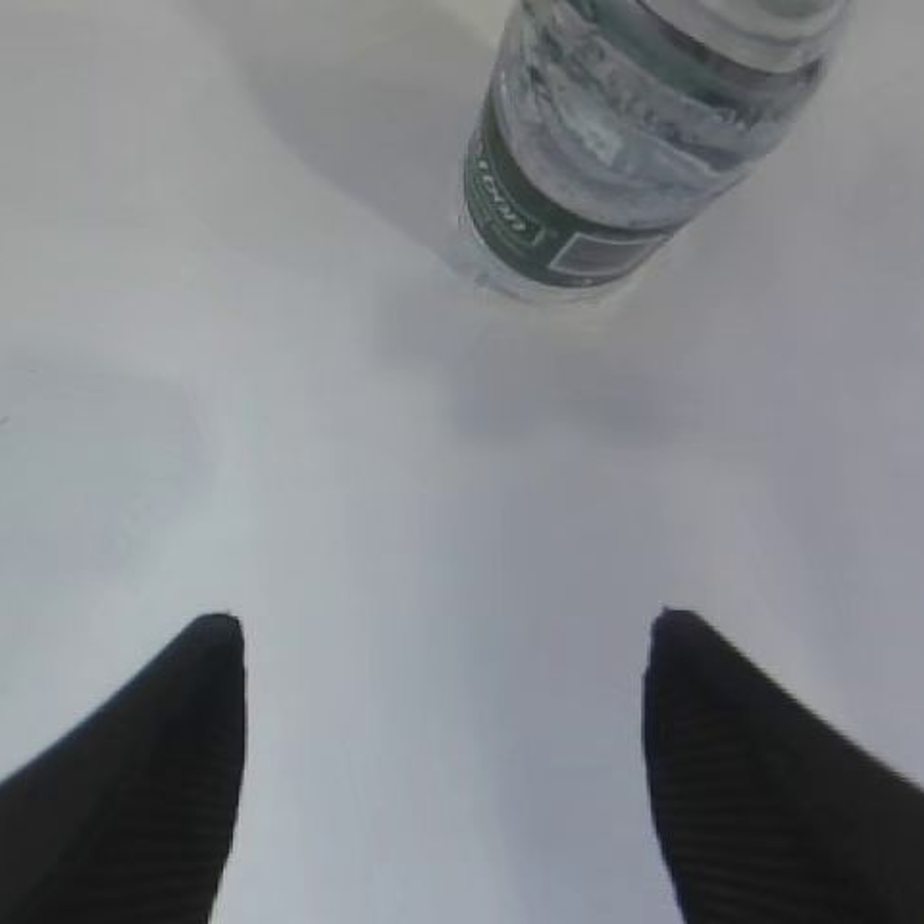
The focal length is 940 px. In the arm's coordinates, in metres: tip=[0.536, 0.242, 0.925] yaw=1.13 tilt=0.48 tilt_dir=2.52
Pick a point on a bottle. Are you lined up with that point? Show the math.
Bottle: pixel (630, 110)
Going straight down, the gripper lands at: (389, 596)
Offset right in the picture ≈ 0.035 m
Offset up in the picture ≈ 0.090 m
Picture right, in the arm's axes = (cos(yaw), sin(yaw)) = (cos(1.13), sin(1.13)) = (0.427, 0.904)
Picture up, in the arm's axes = (-sin(yaw), cos(yaw)) = (-0.904, 0.427)
Move = offset right × picture right + offset up × picture up = 0.035 × (0.427, 0.904) + 0.090 × (-0.904, 0.427) = (-0.066, 0.070) m
New position = tip + move = (0.536, 0.242) + (-0.066, 0.070) = (0.470, 0.312) m
Length of the move = √((-0.066)² + 0.070²) = 0.096 m
Lined up (within 0.02 m)? 0.096 ≥ 0.02, so no
